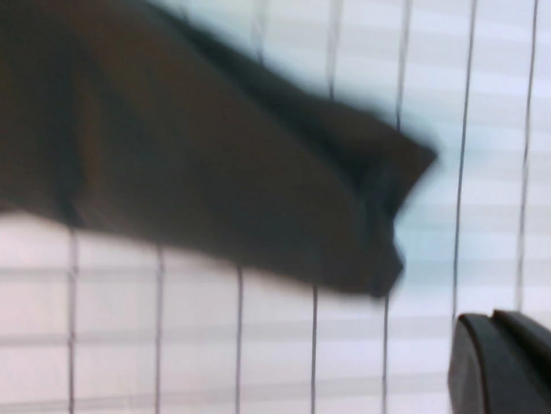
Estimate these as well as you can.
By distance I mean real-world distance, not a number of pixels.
What is the distance between the point at [392, 48] and the point at [353, 294], measured point to point?
The distance is about 0.155 meters.

Along the viewing direction, how far away is the point at [364, 360]?
That's 0.322 meters.

What's the straight distance from the point at [364, 360] over to the point at [137, 190]?
They're about 0.171 meters apart.

How far off is the point at [348, 267] from whoever took this picture?
Roughly 0.317 meters.

For this image, determine the depth of the point at [353, 294].
The camera is 0.319 meters from the point at [353, 294].

Estimate the camera's range to the point at [201, 163].
That's 0.301 meters.

From where this photo was taken, how far away is the point at [137, 190]?
Estimated at 0.296 meters.

